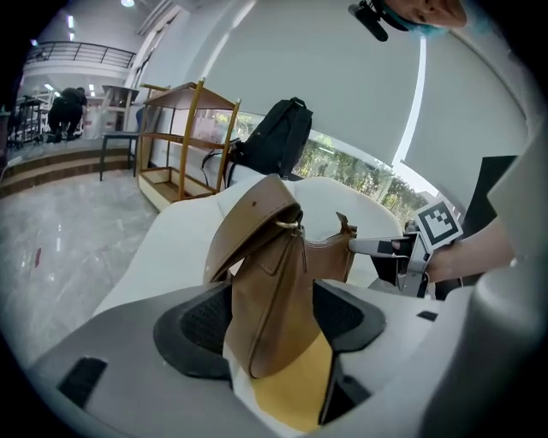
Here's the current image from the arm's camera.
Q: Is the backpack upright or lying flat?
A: Upright, leaning slightly
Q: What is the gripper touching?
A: The gripper's dark jaws are on either side of a brown handbag and appear to be gripping it.
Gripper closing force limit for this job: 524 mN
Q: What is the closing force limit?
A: The closing force limit is 524 mN.
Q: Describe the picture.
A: A wide-angle view from a gripper shows a brown handbag on a white surface in a bright indoor space, with a wooden rack, a black backpack and a person nearby.
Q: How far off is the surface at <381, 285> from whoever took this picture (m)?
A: 0.33 metres
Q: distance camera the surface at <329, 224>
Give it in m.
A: 0.40 metres
